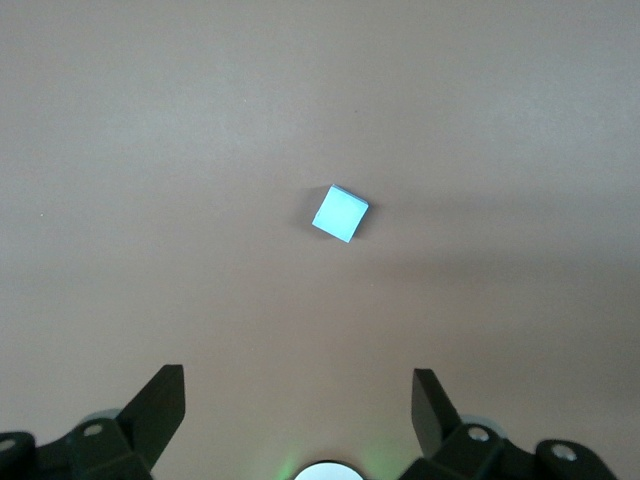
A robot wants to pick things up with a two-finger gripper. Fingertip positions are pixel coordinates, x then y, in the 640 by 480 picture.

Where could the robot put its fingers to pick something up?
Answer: [[316, 199], [363, 224]]

